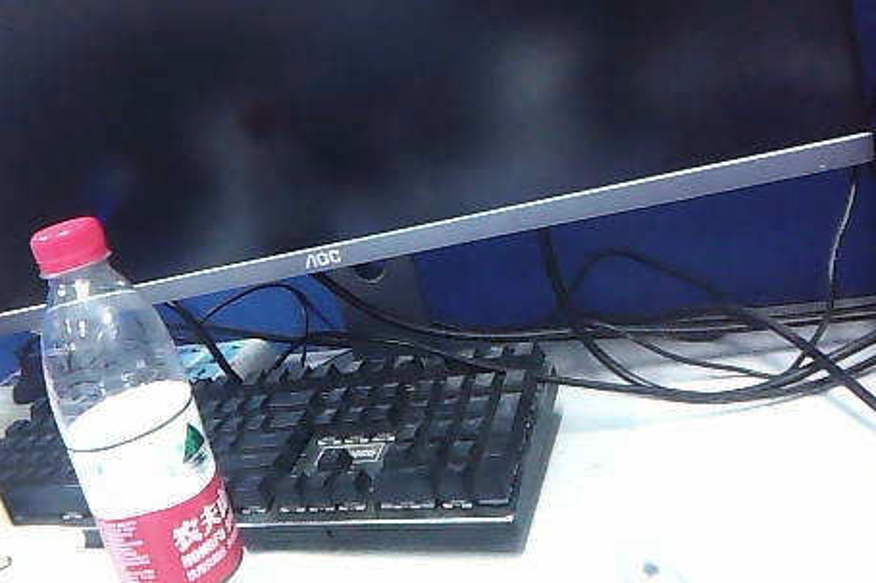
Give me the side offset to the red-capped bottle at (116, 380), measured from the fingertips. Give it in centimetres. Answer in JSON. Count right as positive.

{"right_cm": -10.3}

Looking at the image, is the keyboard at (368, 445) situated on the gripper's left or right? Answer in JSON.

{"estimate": "right"}

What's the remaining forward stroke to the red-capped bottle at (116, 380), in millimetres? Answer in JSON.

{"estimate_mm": 239}

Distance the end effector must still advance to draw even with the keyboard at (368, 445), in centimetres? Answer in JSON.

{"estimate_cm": 30.7}

